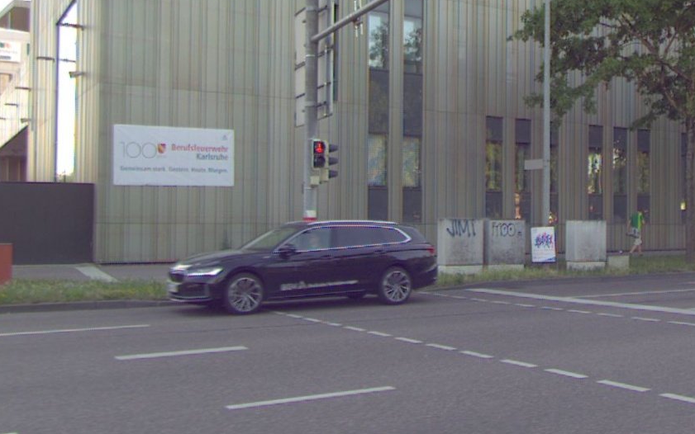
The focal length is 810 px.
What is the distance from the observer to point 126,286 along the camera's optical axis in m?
15.5

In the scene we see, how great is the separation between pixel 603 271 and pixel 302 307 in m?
9.85

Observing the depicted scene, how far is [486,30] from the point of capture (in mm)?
28489

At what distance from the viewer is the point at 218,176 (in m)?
24.2

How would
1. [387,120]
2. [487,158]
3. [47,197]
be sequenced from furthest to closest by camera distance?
[487,158] → [387,120] → [47,197]

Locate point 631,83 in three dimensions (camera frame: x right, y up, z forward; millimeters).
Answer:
(9616, 4340, 26737)

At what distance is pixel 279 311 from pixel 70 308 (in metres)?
3.54

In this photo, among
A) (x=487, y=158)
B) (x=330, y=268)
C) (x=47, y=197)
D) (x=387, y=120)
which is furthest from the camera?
(x=487, y=158)

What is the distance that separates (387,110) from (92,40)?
927 cm

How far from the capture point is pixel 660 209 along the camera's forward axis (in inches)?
1282

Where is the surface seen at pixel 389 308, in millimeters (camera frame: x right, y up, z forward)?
(685, -1399, 12898)

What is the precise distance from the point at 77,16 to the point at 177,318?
15973mm

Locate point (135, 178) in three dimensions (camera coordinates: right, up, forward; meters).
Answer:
(-5.86, 1.05, 23.10)

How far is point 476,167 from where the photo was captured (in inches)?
1115

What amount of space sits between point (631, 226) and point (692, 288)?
1254cm

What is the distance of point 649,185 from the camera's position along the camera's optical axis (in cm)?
3233

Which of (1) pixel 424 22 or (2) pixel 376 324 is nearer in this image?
(2) pixel 376 324

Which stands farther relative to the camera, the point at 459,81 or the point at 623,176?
the point at 623,176

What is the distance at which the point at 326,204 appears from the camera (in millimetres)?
25739

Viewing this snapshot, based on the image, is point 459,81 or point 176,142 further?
point 459,81

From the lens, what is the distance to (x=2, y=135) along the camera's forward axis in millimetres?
50770

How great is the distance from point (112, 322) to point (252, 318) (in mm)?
1942

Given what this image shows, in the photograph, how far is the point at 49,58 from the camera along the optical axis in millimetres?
30690
